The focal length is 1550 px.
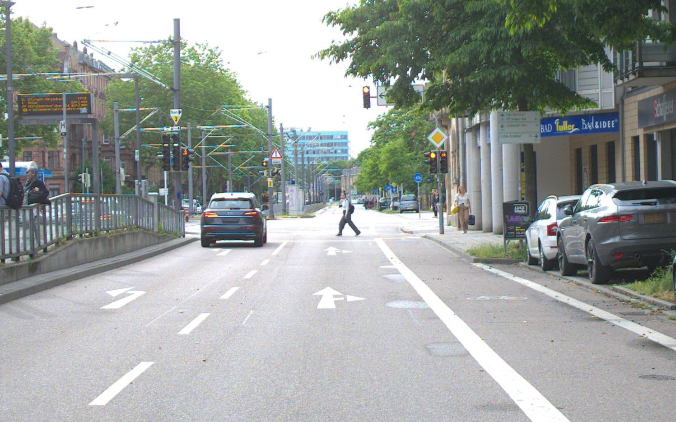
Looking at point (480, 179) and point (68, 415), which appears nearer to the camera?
point (68, 415)

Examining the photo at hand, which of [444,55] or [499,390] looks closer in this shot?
[499,390]

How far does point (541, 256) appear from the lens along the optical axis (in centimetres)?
3351

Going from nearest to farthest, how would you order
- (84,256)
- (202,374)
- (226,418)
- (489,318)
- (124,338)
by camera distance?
(226,418) → (202,374) → (124,338) → (489,318) → (84,256)

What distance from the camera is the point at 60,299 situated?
889 inches

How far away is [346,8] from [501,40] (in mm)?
4817

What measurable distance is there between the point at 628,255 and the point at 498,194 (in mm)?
31088

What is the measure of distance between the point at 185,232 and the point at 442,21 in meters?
16.1

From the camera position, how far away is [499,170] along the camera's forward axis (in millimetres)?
55551

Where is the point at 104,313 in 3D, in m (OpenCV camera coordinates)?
(-3.00, 1.32, 19.97)

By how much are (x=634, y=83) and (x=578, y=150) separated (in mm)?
18181

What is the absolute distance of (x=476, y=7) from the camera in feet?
118

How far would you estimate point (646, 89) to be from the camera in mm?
46724

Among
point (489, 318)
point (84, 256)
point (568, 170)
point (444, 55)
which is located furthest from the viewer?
point (568, 170)

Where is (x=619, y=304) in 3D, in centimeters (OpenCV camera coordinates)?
(387, 128, 2118)

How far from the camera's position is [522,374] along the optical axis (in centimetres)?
1304

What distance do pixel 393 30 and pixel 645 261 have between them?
11957 millimetres

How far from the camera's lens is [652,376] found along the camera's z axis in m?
12.9

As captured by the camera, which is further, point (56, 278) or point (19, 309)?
point (56, 278)

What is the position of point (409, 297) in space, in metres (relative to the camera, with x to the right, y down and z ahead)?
(1.08, 1.30, 23.39)

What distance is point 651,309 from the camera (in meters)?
20.3

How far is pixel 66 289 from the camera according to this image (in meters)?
24.8

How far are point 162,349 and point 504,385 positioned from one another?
13.8 feet
